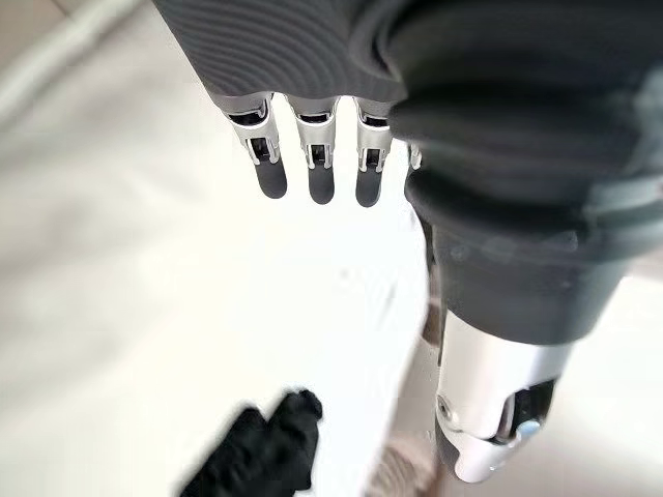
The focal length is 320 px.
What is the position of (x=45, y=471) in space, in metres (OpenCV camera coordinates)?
(-0.243, 0.168, 0.265)

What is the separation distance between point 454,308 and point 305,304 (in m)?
0.474

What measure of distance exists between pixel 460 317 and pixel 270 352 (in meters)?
0.452

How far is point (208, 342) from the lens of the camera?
0.374m

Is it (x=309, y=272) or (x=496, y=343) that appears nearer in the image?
(x=496, y=343)

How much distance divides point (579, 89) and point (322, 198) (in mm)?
158

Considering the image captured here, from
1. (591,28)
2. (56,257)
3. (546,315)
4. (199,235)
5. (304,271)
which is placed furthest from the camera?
(304,271)

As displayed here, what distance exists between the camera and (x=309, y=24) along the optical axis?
0.061 metres

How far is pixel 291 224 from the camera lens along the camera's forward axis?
0.446m

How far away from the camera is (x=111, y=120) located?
0.318 m

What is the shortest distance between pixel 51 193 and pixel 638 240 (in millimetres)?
382

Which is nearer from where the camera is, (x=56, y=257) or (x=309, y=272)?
(x=56, y=257)

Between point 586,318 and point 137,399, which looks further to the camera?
point 137,399

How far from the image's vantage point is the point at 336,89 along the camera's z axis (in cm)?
7.6

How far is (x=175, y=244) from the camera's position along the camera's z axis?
0.321 meters

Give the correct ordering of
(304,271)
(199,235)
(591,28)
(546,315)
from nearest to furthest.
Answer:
(591,28) < (546,315) < (199,235) < (304,271)

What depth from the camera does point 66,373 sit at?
10.63 inches

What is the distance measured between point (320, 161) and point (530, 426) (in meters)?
0.145

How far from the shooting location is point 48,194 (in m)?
0.282

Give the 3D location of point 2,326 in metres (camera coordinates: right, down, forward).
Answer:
(-0.262, 0.046, 0.251)

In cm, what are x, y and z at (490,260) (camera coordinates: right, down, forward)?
(2.8, -0.1, 6.2)

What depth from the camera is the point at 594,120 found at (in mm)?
45

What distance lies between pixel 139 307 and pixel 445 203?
0.322 metres
